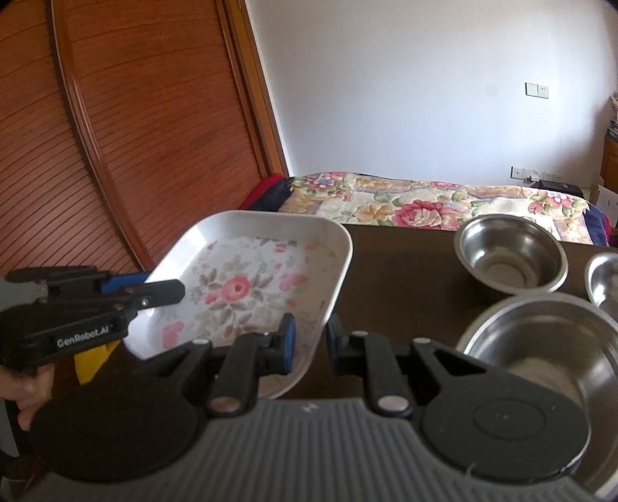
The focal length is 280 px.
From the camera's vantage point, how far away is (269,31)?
158.7 centimetres

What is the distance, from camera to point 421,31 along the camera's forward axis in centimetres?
122.2

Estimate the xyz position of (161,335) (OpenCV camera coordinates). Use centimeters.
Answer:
(-9.3, 5.1, 15.5)

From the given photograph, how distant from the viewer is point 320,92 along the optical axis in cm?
178.0

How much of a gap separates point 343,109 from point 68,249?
1.805 metres

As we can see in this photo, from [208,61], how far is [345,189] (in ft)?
2.595

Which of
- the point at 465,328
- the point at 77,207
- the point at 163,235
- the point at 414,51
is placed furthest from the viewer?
the point at 414,51

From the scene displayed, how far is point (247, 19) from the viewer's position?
149.9cm

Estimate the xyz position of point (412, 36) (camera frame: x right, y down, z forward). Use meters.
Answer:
(0.612, -1.315, 1.271)

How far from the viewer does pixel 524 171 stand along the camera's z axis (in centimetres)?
143.9

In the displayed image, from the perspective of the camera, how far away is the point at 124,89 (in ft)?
1.903

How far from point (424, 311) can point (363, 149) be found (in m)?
1.878

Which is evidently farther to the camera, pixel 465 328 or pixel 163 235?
pixel 163 235

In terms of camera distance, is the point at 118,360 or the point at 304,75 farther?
the point at 304,75

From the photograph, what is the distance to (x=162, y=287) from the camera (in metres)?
0.161

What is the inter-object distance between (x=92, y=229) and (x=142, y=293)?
0.679m

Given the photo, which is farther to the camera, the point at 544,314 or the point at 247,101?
the point at 247,101

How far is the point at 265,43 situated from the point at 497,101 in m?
1.644

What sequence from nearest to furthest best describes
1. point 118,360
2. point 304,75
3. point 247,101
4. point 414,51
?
point 118,360, point 247,101, point 414,51, point 304,75

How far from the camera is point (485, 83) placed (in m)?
1.249

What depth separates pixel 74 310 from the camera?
11.4cm

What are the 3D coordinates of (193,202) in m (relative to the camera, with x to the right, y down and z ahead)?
(-0.404, -0.173, 0.912)

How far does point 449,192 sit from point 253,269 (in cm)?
112.3
